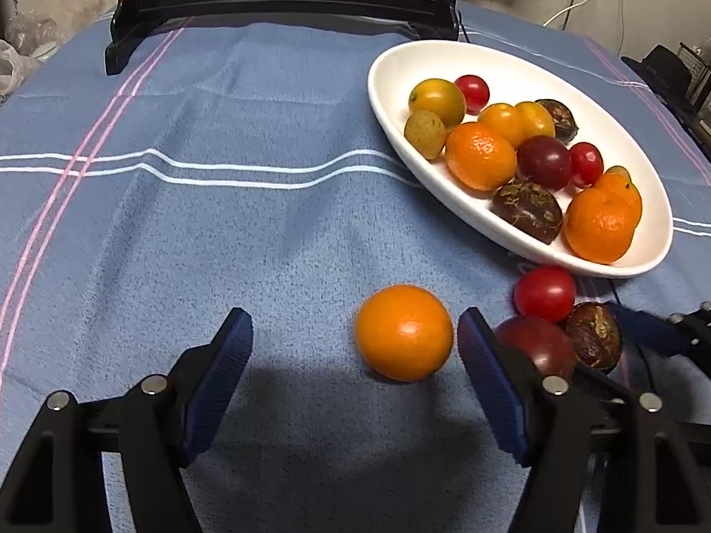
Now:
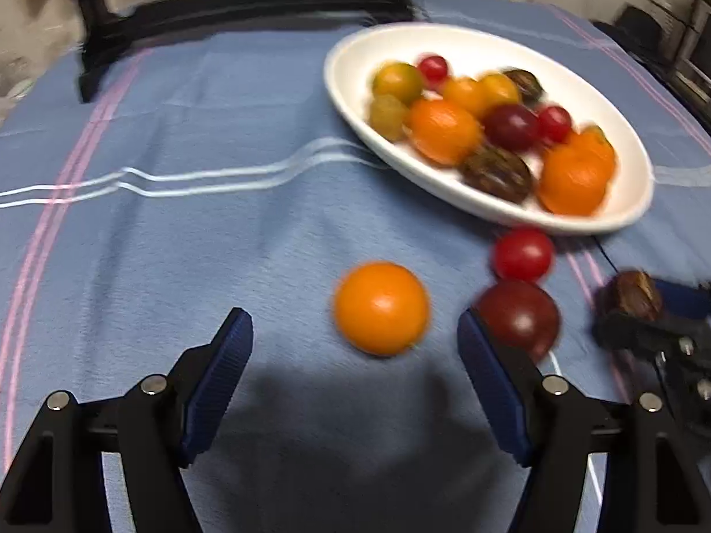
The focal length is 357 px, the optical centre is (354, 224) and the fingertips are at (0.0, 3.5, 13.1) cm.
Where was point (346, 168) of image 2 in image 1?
[378, 181]
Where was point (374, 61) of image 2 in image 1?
[415, 74]
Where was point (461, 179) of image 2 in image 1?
[493, 208]
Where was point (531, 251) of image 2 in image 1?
[554, 290]
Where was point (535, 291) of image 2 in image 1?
[554, 330]
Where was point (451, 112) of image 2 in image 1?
[490, 138]
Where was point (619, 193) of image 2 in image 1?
[641, 240]
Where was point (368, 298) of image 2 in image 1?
[393, 321]
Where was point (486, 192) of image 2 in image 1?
[516, 225]
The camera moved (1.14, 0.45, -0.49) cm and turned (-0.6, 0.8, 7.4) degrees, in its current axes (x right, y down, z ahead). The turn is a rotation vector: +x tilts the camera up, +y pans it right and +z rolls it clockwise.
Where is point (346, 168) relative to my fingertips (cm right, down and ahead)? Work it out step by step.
Same point in image 1: (378, 181)
Lens distortion: small
Without the rotation = (378, 181) rotated by (0.6, -0.8, -7.4) degrees = (367, 175)
Shift in x = 367 - 346 = 21 px
Pixels from centre = 367 - 354 = 13 px
Depth = (focal length * move right - pixels from centre * move ahead) / shift = (357 * 1.14 - 13 * (-0.49)) / 21 = (406.98 - (-6.37)) / 21 = 413.35 / 21 = 19.7 cm
Right of the camera = (x - centre x) * depth / focal length = (346 - 354) * 19.7 / 357 = -0.4 cm
Down from the camera = (y - centre y) * depth / focal length = (168 - 224) * 19.7 / 357 = -3.1 cm
Offset = (right, down, depth) - fingertips = (-0.4, -3.1, 19.7) - (0.0, 3.5, 13.1) = (-0.4, -6.6, 6.6) cm
Would the fingertips close on that exact spot? no
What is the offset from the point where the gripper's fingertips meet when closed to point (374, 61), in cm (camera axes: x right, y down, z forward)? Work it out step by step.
Same point in image 1: (415, 74)
Lens distortion: too large to triangulate
Depth by eye ≈ 27.0 cm
Right of the camera ≈ 1.6 cm
Down from the camera ≈ -13.3 cm
Offset = (right, down, depth) - fingertips = (1.6, -13.3, 27.0) - (0.0, 3.5, 13.1) = (1.6, -16.8, 13.9) cm
Would the fingertips close on that exact spot? no
